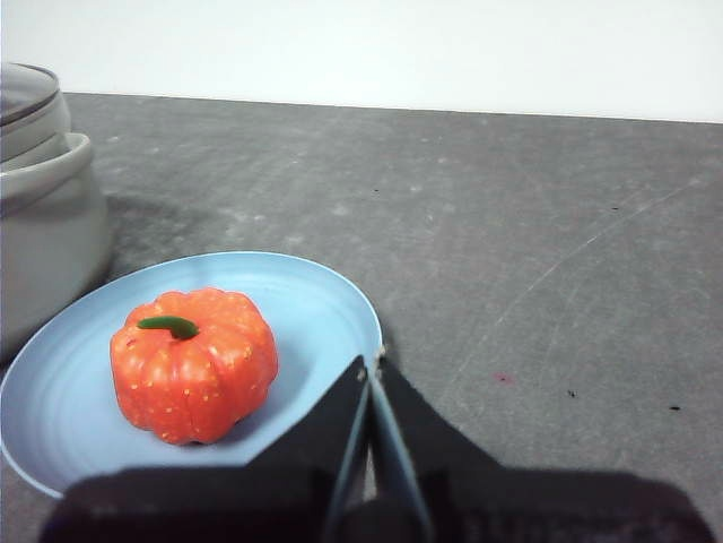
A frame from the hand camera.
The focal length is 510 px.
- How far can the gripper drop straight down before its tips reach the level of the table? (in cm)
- 12.1 centimeters
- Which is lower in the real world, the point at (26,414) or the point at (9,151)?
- The point at (26,414)
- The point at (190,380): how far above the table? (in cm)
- 5.0 centimeters
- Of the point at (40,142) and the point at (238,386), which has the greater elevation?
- The point at (40,142)
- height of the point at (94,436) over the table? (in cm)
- 0.0 centimeters
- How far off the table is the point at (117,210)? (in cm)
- 0.0 centimeters
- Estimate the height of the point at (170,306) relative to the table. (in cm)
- 5.9 centimeters
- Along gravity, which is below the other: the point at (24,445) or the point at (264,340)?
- The point at (24,445)
